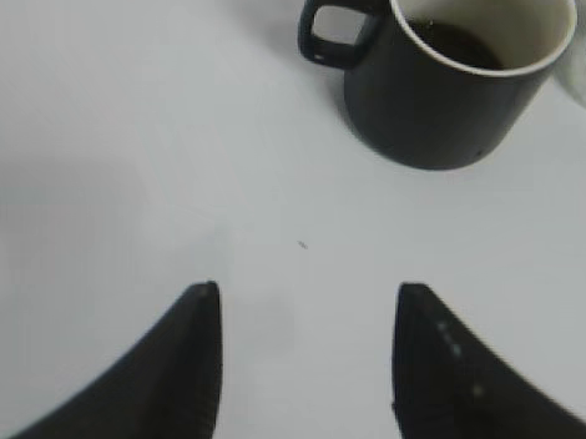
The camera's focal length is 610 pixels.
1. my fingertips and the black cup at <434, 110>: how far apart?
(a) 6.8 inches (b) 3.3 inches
(a)
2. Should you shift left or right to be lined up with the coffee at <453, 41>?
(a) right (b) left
(a)
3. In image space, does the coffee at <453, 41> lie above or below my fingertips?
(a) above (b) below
(a)
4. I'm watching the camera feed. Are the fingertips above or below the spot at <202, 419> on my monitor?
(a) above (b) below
(a)
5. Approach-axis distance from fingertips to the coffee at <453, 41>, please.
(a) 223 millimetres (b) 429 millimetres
(a)
